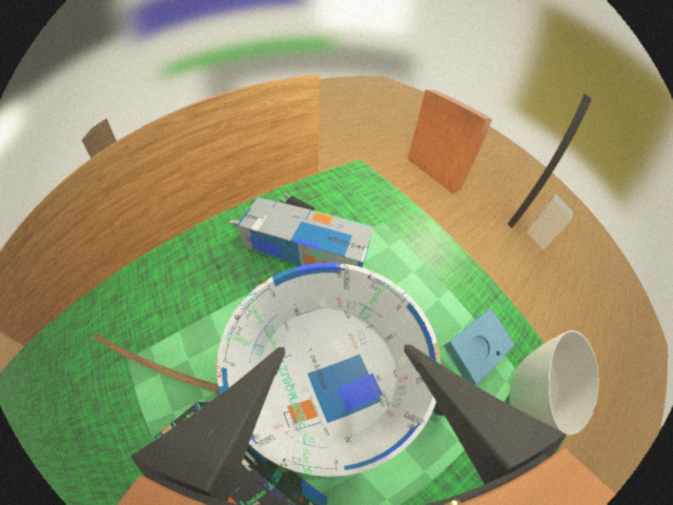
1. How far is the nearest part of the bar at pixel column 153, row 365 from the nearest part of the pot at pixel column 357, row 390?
2.1 cm
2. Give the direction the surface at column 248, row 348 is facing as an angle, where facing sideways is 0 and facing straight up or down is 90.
9°
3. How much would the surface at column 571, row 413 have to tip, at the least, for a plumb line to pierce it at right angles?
84°
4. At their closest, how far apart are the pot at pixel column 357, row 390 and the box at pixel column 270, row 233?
3.5 cm
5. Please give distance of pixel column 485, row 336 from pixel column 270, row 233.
30.8 cm
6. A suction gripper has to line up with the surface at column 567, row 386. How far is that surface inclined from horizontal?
77°
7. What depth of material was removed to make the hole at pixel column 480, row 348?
0.4 cm
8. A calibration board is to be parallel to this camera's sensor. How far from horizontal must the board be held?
35°
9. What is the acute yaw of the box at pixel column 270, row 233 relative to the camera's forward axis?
76°
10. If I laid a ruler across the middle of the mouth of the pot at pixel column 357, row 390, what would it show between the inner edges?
17.9 cm
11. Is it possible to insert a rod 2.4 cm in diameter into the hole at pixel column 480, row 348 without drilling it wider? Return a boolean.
true
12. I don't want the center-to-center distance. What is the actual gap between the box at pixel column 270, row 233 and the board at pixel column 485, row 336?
14.1 cm
